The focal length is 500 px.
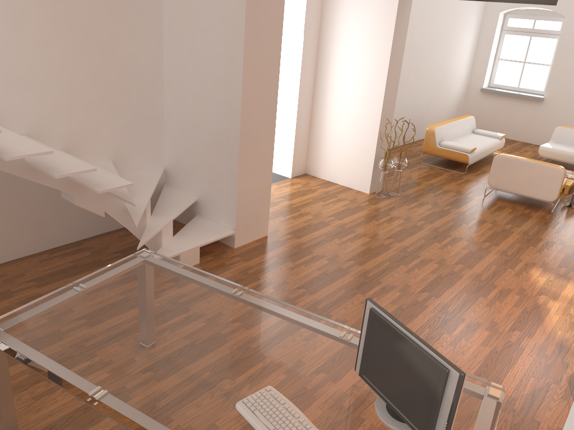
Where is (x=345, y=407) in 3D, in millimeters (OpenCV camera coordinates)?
(242, 802, 2071)

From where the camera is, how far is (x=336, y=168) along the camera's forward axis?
7.16 metres

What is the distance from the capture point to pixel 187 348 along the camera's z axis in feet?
7.68

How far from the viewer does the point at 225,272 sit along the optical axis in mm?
4548

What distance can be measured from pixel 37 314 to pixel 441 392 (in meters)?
1.94

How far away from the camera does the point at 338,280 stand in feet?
15.0

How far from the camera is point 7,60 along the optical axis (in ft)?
12.8

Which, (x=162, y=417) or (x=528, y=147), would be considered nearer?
(x=162, y=417)

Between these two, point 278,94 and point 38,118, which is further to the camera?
point 278,94

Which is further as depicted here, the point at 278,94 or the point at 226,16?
the point at 278,94

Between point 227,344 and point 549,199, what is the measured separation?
580cm

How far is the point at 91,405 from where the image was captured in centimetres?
207

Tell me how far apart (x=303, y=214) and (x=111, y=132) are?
2380 mm

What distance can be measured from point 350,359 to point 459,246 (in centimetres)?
357

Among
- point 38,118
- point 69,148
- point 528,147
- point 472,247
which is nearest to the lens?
point 38,118

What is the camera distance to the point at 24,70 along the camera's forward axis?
159 inches

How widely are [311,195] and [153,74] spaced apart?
2.63 meters

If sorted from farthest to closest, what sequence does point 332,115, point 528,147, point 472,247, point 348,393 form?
point 528,147 > point 332,115 > point 472,247 > point 348,393

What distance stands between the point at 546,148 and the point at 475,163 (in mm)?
1403

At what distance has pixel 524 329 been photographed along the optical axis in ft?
13.4

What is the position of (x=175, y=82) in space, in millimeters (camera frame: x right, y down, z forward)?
(-1113, -1332, 4972)

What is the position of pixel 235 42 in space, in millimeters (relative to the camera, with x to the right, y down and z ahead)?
(-446, -1505, 4326)

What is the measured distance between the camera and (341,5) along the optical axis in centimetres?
647
